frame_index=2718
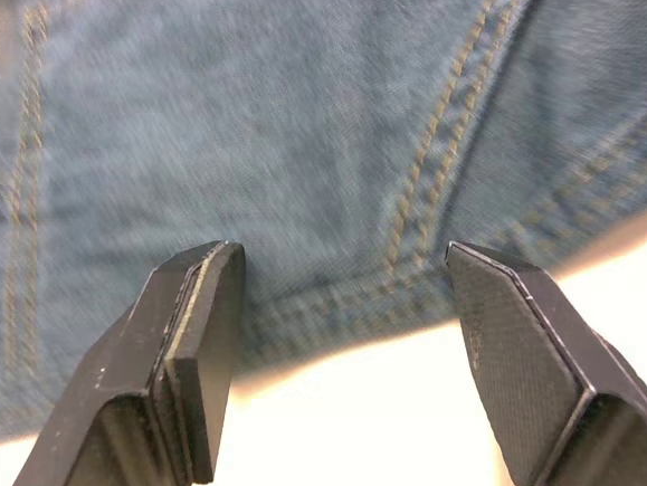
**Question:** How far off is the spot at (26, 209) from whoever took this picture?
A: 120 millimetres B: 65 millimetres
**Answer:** A

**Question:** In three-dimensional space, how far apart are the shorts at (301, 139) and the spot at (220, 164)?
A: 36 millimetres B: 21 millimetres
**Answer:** B

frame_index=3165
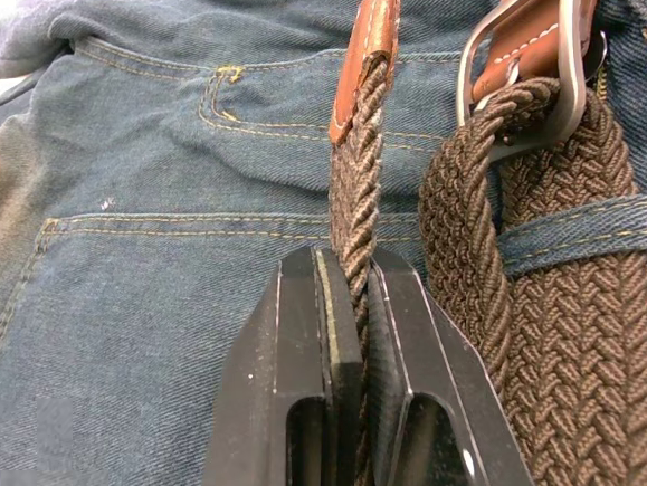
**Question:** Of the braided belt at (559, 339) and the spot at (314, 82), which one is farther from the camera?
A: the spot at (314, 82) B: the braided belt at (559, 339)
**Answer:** A

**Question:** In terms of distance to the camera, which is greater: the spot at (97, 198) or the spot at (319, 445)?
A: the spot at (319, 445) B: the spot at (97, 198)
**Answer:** B

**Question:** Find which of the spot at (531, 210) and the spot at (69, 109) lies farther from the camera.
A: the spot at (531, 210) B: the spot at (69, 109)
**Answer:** B

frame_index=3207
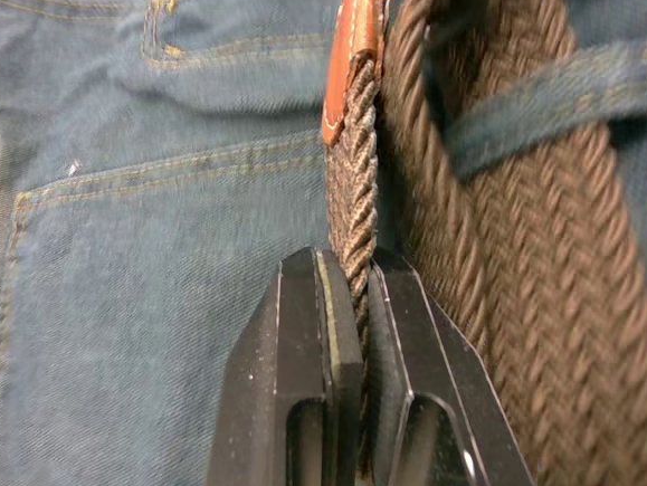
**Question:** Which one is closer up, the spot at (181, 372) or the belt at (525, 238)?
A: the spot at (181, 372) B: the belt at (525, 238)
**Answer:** B

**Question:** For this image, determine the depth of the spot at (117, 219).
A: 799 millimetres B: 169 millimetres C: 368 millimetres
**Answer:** B

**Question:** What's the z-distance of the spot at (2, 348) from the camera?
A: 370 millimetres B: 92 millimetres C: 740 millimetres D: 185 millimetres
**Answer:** D

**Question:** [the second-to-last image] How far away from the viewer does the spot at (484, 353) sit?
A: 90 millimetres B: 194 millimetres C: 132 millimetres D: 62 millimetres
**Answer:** A

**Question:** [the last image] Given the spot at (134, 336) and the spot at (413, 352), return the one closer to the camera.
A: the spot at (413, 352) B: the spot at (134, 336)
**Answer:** A

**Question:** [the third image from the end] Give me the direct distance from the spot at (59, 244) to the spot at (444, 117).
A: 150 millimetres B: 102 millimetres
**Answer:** B

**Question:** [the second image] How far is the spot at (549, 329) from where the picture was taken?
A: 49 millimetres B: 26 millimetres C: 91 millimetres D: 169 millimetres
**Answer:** C

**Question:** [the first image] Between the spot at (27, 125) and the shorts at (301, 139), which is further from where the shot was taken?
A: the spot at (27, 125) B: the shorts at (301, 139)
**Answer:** A

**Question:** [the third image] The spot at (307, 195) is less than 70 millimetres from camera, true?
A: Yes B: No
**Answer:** B

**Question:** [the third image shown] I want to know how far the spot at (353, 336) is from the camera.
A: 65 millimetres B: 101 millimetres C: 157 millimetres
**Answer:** A

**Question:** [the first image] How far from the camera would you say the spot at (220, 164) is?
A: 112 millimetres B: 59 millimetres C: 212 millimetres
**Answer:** A

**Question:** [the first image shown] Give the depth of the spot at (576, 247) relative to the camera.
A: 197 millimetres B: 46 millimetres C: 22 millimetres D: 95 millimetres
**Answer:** D

